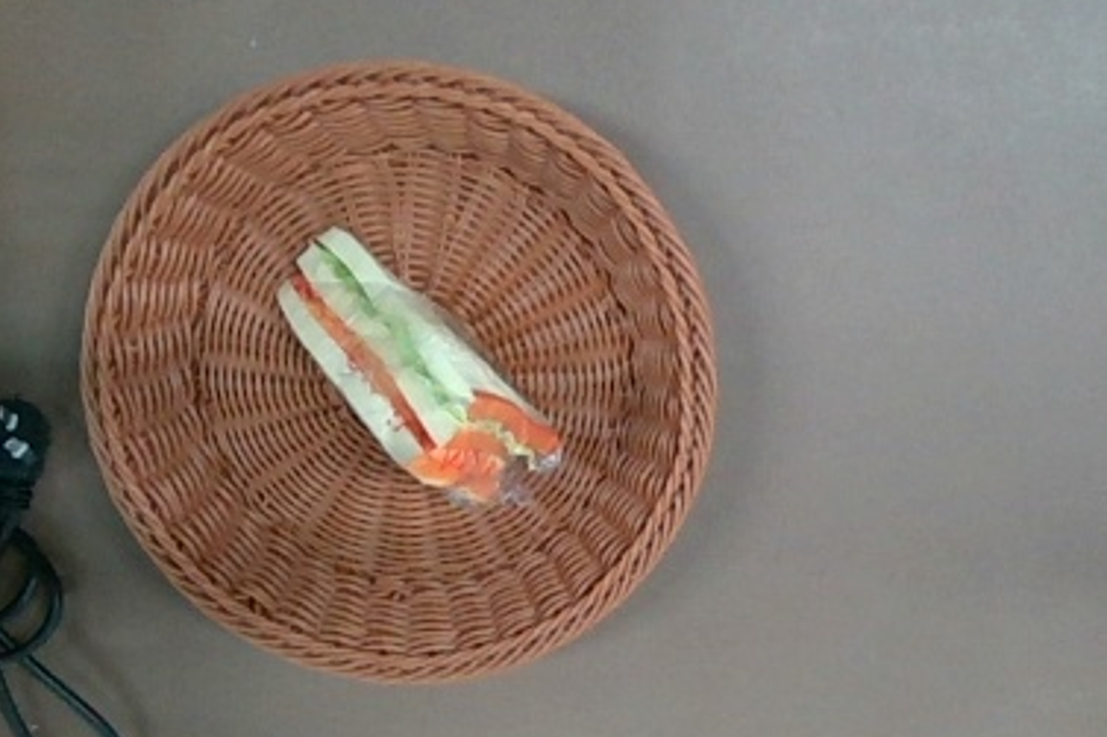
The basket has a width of 0.29 m.
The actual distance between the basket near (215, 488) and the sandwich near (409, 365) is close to 0.16 m.
